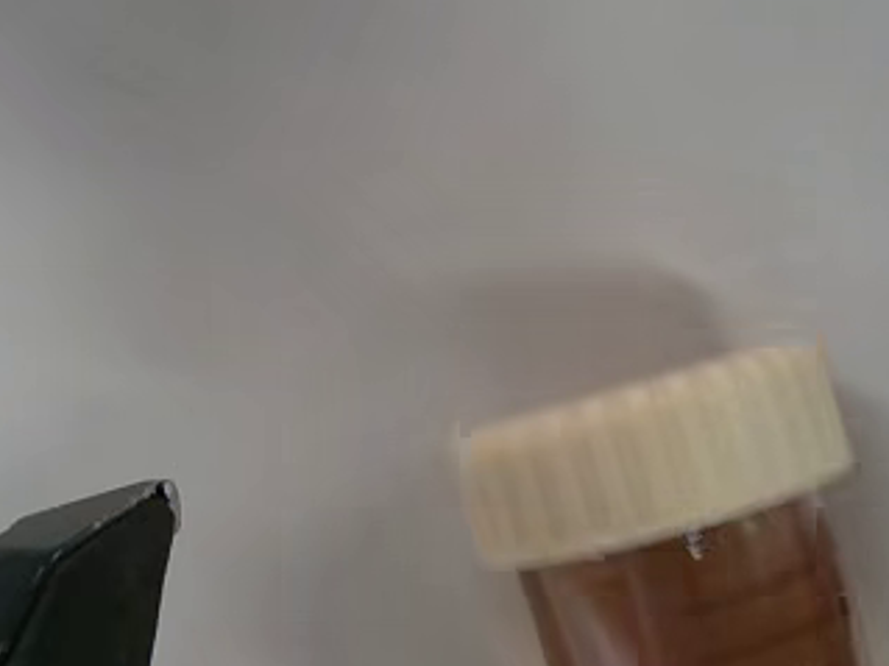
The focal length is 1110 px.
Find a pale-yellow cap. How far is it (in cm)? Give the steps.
Pixel: (647, 461)
Edges: (470, 512), (837, 407)
Apparent span = sqrt((837 - 470)^2 + (512 - 407)^2) = 382 px
Physical span: about 3.7 cm
Distance = focal length * physical span / apparent span = 1110 * 3.7 / 382 = 10.8 cm
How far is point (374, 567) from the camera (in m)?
0.120
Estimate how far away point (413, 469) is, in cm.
12.1
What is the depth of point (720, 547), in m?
0.101
